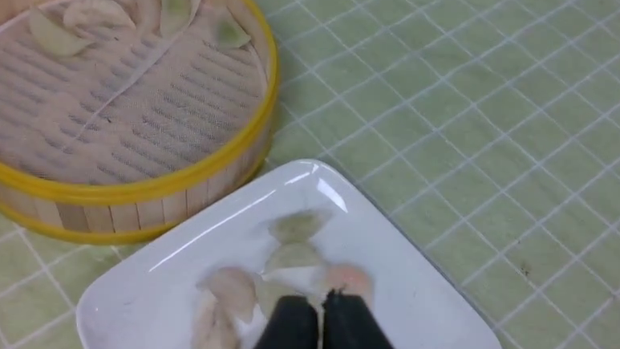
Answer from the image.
How far into the scene is the surface at (458, 293), counting from the camera?
53.9 cm
What is the depth value of the surface at (399, 311)?
53.4 cm
depth of the surface at (600, 253)
59.1 cm
What is the depth value of the surface at (506, 164)?
63.0 cm
What distance is the surface at (571, 88) from the camera at?
68.9 cm
Distance of the surface at (54, 145) from the lens?
55.6 cm
How far apart, point to point, are the surface at (571, 88) and the surface at (600, 253)?
17.6 cm
How far off is the surface at (520, 128) from whoever took this picture?
65.4 cm
